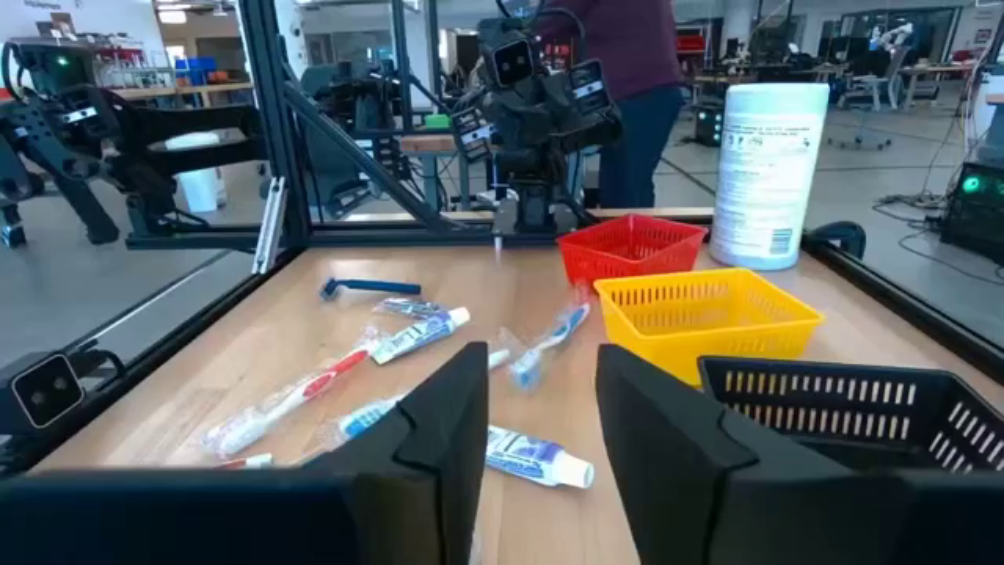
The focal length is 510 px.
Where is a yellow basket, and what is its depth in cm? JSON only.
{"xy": [681, 316], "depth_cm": 47.0}
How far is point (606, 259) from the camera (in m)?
0.547
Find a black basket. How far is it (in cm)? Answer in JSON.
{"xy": [883, 416], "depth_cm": 33.2}
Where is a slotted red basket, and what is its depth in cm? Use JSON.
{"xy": [636, 245], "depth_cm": 66.9}
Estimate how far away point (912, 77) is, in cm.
423.9
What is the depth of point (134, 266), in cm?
295.4
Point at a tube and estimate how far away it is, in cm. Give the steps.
Location: (441, 324)
Endpoints: (372, 356), (468, 313)
Apparent size = sqrt((468 - 372)^2 + (356 - 313)^2) = 105 px
Actual size ≈ 10.2 cm
Depth = focal length * actual size / apparent size = 510 * 10.2 / 105 = 49.5 cm
